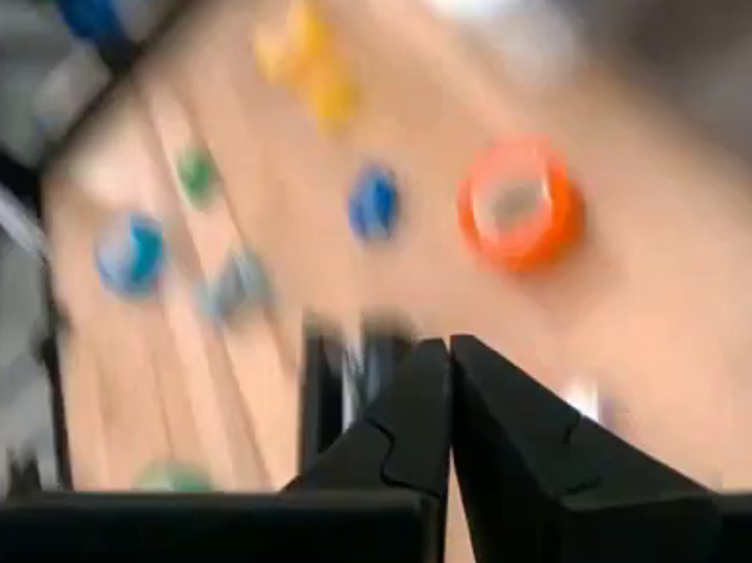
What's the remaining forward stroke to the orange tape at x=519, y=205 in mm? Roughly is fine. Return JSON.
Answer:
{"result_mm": 229}
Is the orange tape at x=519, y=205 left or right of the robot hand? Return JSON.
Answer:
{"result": "right"}
